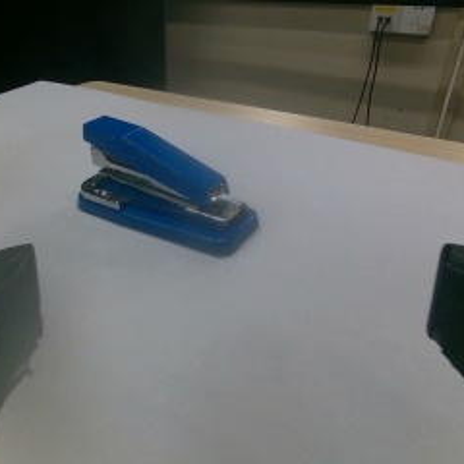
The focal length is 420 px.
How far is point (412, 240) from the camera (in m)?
0.266
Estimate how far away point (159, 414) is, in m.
0.176
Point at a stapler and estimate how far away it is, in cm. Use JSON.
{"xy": [155, 192], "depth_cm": 28.8}
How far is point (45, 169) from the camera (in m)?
0.379
